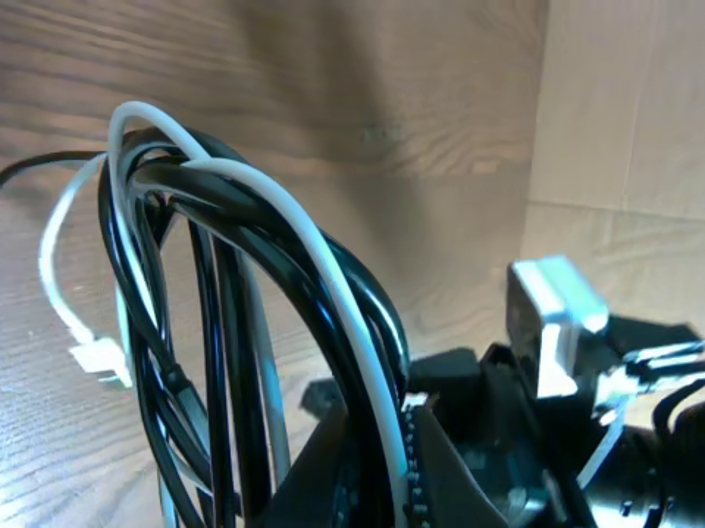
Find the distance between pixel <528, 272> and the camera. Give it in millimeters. 179 mm
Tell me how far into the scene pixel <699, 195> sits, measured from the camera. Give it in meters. 0.730 m
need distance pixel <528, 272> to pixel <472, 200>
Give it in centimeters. 53.9 cm
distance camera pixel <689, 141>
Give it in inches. 28.5 in
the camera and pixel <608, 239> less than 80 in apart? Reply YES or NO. YES
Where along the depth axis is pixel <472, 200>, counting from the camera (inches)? 27.5 in
